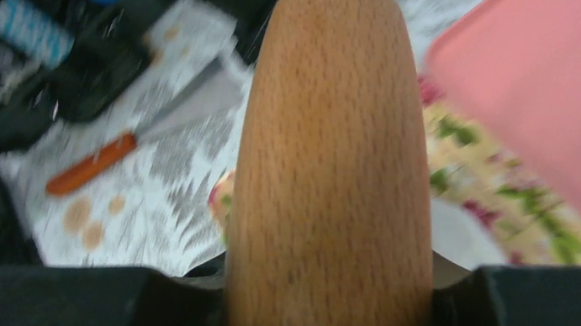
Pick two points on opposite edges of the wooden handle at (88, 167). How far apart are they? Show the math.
Physical size: about 11.2 cm
Opposite edges: (49, 193), (135, 139)
Size in pixels = sqrt((135 - 49)^2 + (193 - 139)^2) = 102 px
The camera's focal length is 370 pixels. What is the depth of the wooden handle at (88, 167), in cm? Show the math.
Depth = focal length * physical size / size in pixels = 370 * 11.2 / 102 = 40.6 cm
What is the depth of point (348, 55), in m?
0.062
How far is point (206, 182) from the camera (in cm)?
35.2
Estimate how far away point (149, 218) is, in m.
0.359
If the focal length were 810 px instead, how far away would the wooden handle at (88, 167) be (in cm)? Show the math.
Depth = focal length * physical size / size in pixels = 810 * 11.2 / 102 = 88.9 cm
